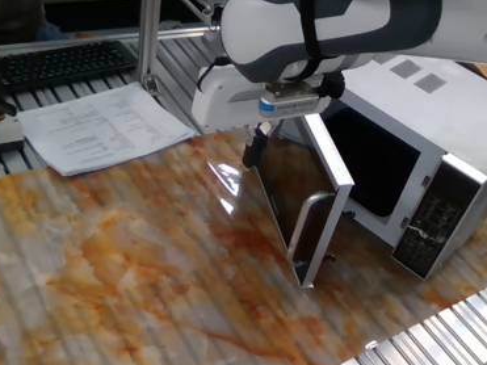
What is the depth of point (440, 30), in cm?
45.3
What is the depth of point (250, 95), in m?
0.76
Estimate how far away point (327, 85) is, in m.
0.82
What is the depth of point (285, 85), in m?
0.76
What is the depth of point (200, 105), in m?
0.74
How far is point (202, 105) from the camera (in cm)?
73.9
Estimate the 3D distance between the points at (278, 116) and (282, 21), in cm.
27.8
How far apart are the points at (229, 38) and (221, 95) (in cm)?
14.9
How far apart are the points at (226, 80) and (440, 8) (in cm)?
34.0
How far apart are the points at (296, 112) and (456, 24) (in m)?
0.40
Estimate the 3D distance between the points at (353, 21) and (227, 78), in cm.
27.9
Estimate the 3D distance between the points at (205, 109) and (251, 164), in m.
0.15
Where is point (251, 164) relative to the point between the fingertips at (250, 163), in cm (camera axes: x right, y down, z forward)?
0.3, 0.3, -1.1
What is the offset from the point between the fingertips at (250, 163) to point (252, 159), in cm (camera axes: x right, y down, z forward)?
0.5, -0.4, -1.7
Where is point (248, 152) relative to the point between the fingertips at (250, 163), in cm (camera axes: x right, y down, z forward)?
0.0, -1.2, -2.4
